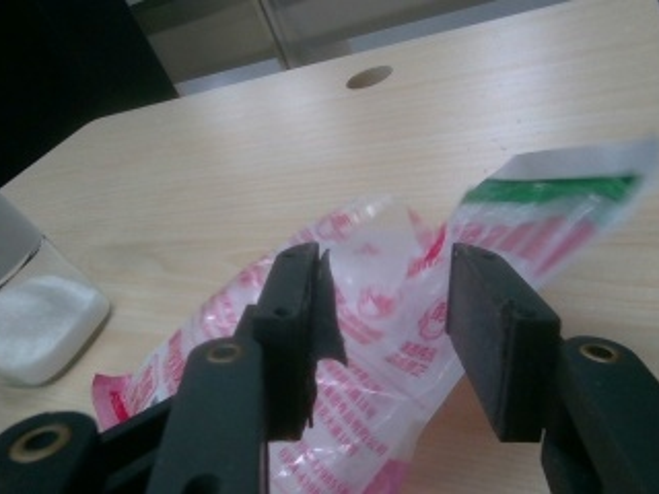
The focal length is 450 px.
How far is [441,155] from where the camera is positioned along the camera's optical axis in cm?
30.8

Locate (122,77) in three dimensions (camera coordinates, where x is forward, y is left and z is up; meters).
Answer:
(1.382, 0.631, 0.520)

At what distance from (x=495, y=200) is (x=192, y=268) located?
0.216 metres

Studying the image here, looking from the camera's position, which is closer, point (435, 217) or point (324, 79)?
point (435, 217)

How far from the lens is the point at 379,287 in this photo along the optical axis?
0.170 metres

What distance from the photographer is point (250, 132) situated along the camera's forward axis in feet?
1.510

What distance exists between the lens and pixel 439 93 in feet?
1.239

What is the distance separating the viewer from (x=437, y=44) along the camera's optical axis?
458 millimetres

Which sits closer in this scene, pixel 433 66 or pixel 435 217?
pixel 435 217

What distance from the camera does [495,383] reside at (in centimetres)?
7.5

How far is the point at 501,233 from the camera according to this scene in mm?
162

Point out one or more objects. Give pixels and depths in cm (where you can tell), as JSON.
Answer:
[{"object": "bag", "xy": [392, 309], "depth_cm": 16.0}, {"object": "green-and-white top strip", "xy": [557, 186]}]

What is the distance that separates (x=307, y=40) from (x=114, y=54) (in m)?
0.735

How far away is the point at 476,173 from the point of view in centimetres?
27.7

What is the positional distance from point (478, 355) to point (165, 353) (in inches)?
5.46

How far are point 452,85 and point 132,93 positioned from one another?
4.278 feet

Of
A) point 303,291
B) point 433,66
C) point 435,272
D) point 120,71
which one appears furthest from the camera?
point 120,71

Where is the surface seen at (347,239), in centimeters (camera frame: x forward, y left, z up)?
(19.1, -0.8, 0.3)
